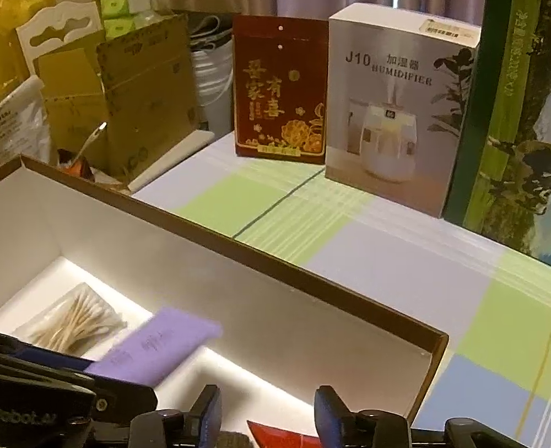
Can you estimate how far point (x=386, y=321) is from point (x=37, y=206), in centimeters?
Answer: 31 cm
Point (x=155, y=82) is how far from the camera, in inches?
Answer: 43 in
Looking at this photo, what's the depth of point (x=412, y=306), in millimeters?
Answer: 311 mm
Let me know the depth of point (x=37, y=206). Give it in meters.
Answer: 0.32 m
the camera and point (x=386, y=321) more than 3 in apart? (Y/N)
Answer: Y
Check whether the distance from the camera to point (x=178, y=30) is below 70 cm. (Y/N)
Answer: N
